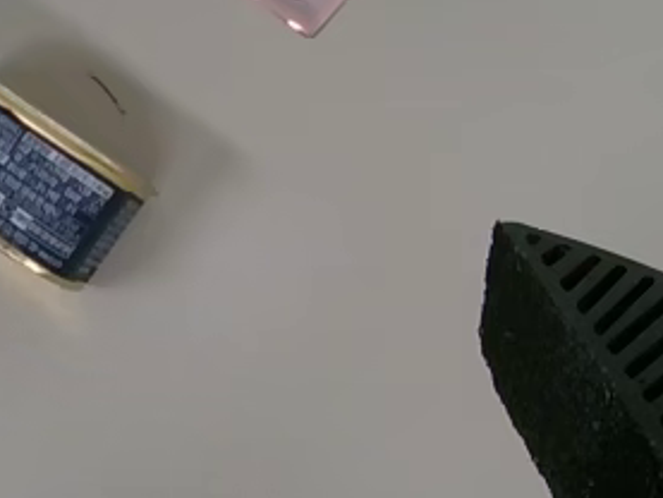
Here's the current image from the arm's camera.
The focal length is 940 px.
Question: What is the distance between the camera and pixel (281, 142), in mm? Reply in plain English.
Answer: Close to 385 millimeters.

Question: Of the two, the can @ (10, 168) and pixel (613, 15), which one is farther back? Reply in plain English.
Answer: Pixel (613, 15) is further.

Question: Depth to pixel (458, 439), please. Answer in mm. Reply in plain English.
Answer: The camera is 367 millimeters from pixel (458, 439).

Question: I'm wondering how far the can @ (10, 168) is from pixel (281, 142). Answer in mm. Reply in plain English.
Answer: Somewhere around 110 millimeters.

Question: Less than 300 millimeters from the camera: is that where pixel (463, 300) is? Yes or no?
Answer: no

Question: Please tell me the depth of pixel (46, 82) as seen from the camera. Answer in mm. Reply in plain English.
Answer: Close to 389 millimeters.

